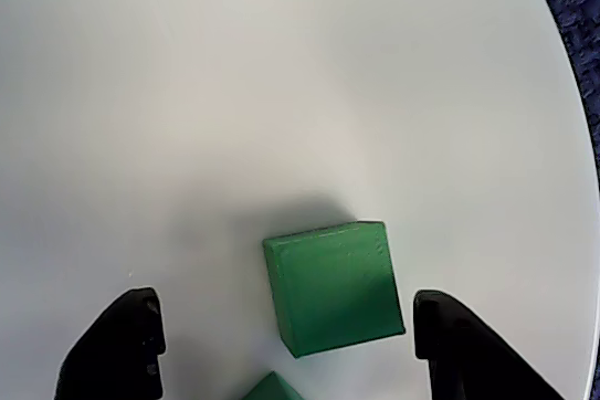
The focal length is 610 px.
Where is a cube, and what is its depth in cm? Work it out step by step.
Location: (333, 284)
Endpoints: (273, 300), (393, 276)
Apparent size = √((393 - 273)² + (300 - 276)²) = 122 px
True size ≈ 2.4 cm
Depth = focal length × true size / apparent size = 610 × 2.4 / 122 = 12.0 cm
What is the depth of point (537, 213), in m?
0.141
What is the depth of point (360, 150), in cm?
13.0
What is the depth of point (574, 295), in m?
0.142
